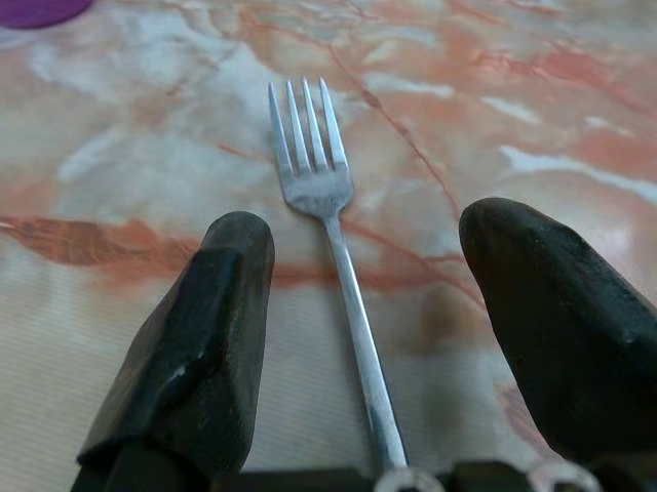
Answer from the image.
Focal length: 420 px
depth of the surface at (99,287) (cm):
12
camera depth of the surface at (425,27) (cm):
20
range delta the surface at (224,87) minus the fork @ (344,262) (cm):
6
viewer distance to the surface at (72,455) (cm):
9
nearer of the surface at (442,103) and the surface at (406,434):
surface at (406,434)
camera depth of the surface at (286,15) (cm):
21
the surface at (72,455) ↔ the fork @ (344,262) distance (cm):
8
